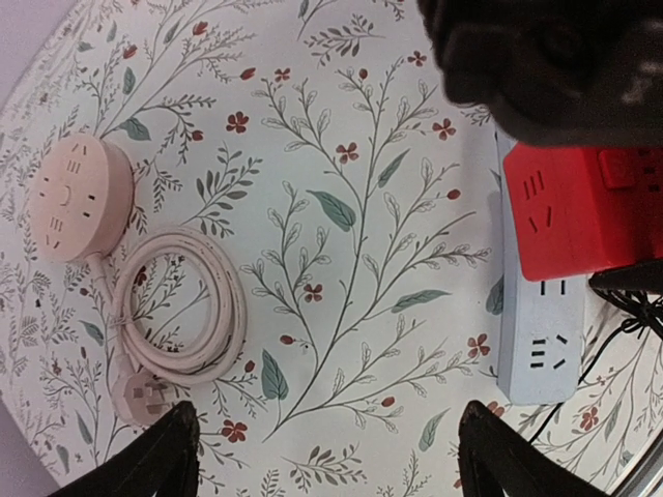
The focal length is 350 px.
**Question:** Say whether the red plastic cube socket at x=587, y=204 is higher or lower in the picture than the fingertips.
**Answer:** higher

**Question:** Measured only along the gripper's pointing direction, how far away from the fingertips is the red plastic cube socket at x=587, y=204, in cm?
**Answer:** 2.3

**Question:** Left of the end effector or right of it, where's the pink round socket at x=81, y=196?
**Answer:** left

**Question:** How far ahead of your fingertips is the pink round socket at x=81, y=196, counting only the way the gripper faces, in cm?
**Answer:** 14.2

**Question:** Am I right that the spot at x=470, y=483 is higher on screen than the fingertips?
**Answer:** no

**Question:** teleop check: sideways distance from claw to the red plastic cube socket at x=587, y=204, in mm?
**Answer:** right by 79

